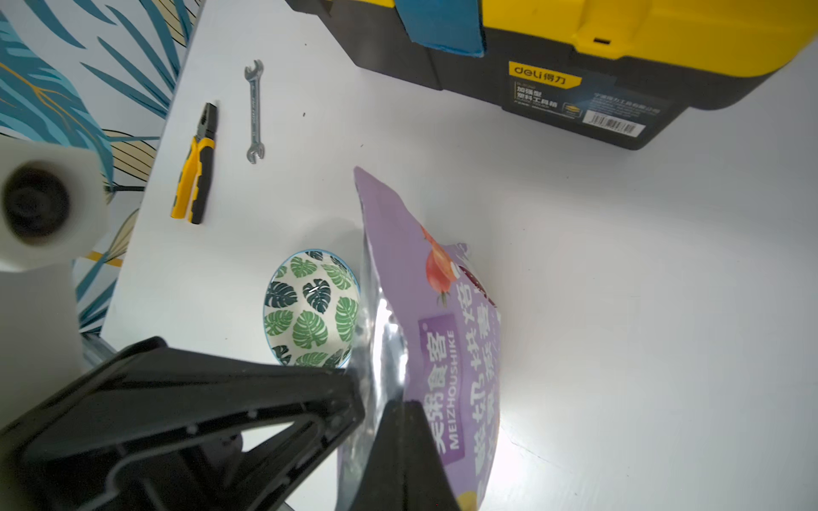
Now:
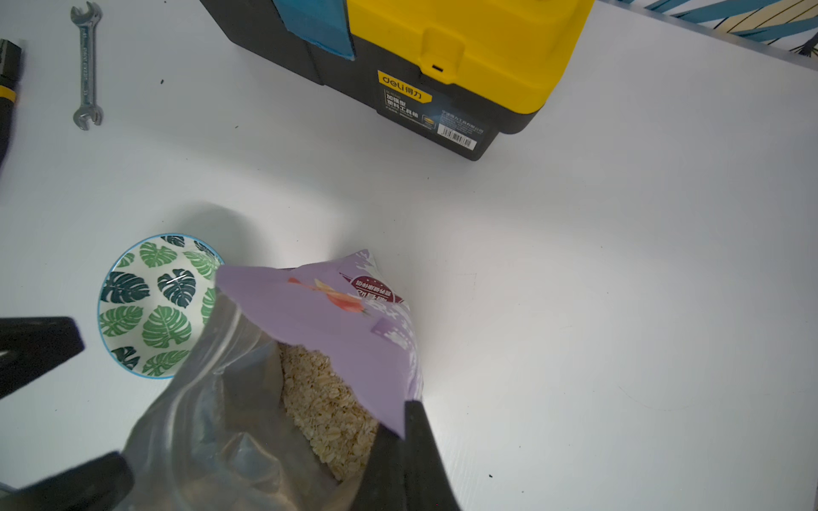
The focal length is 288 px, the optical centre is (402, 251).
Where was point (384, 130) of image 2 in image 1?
[510, 127]
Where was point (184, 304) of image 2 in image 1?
[322, 310]
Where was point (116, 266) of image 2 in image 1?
[275, 277]
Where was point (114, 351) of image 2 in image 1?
[274, 349]
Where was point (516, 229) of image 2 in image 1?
[705, 237]
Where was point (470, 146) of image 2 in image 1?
[634, 132]
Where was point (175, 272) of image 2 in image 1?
[315, 282]
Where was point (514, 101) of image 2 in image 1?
[732, 62]
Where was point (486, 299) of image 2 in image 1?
[655, 331]
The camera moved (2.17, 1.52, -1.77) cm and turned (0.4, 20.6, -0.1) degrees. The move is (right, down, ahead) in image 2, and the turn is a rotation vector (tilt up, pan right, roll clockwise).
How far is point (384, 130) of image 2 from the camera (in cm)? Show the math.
In image 1: (510, 127)
Lens distortion: small, but non-square pixels can throw off triangulation
Estimated depth ≈ 33.9 cm
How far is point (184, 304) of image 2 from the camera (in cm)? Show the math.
In image 1: (322, 310)
Lens distortion: small
Without the rotation = (322, 310) rotated by (-0.4, -20.6, 0.1) degrees = (191, 323)
Shift in y = 323 − 304 = 19 px
Pixels from centre = 323 − 251 = 72 px
Depth = (focal length × move down − pixels from centre × move ahead) ÷ shift = (288 × 1.52 − 72 × (-1.77)) ÷ 19 = (437.76 − (-127.44)) ÷ 19 = 565.2 ÷ 19 = 29.7 cm
